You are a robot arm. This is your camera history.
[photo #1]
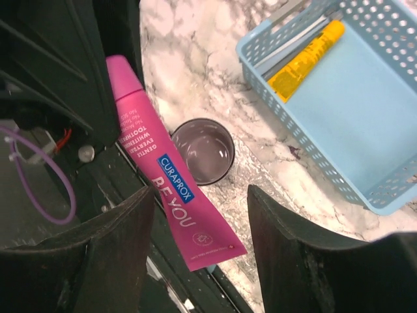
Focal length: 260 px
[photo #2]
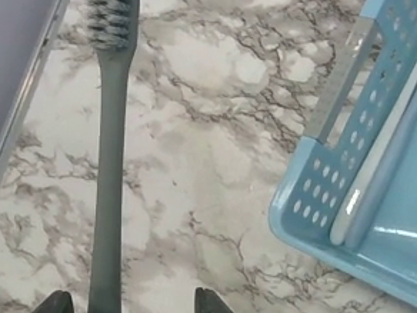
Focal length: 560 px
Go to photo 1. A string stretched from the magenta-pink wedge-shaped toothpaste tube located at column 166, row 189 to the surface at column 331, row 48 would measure 0.406 m.
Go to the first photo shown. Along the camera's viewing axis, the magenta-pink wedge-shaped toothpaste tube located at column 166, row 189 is 0.151 m out.
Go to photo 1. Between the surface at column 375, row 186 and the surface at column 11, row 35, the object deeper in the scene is the surface at column 375, row 186.
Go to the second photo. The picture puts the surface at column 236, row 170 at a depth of 0.470 m.
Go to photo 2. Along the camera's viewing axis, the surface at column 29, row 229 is 0.565 m out.
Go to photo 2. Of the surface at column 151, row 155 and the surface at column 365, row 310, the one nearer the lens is the surface at column 365, row 310.
